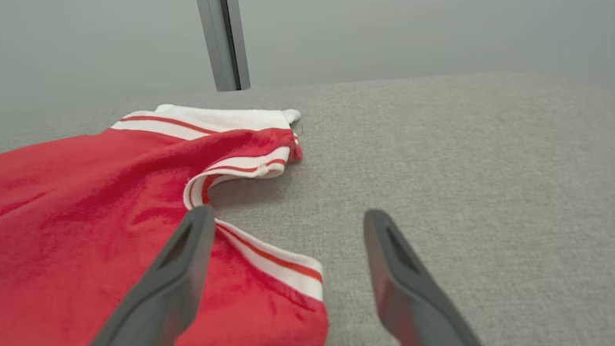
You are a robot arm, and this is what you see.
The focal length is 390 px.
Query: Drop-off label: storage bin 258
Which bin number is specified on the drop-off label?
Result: Bin 258
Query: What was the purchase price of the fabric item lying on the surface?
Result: The photo cannot show that.
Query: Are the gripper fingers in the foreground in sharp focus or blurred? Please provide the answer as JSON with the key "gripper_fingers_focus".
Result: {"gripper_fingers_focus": "blurred"}
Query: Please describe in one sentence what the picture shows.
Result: A red piece of fabric with white and red striped edging lies crumpled on a grey surface, with two dark gripper fingers in the foreground.
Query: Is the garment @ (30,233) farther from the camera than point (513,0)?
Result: No.
